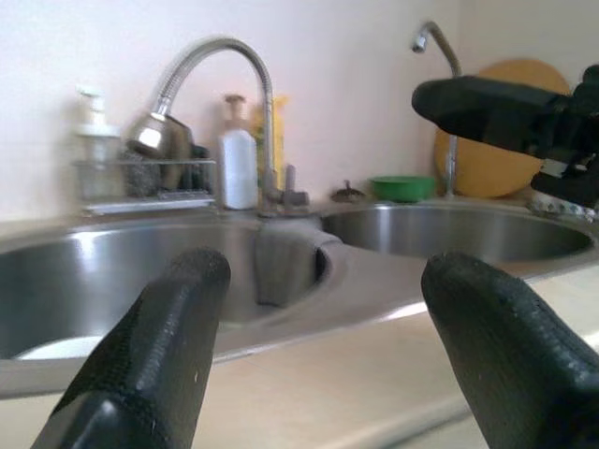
**Question:** What's the camera depth reading for the spot at pixel (105, 141)? (in inches) Digits only.
**Answer:** 21.5

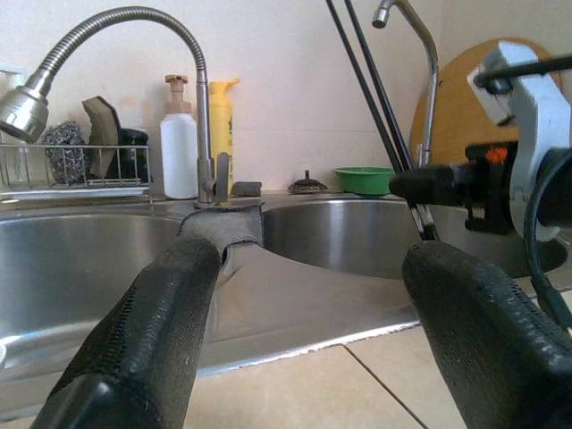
**Question:** What's the camera depth reading for the spot at pixel (382, 362)? (in inches) Digits only.
**Answer:** 6.6

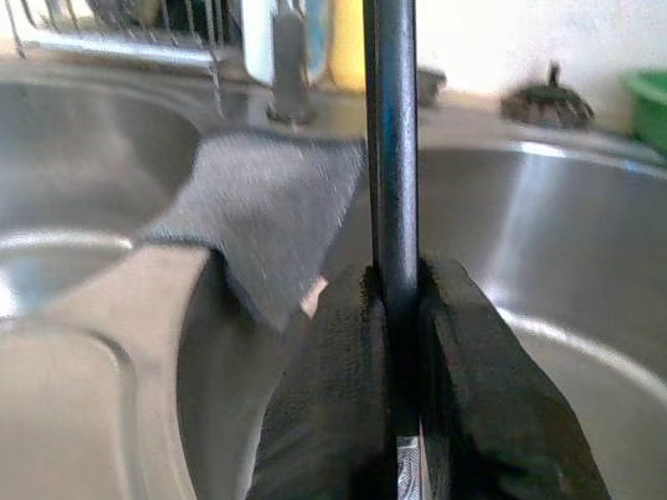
**Question:** What's the camera depth reading for the spot at pixel (95, 226)? (in inches) Digits only.
**Answer:** 18.6

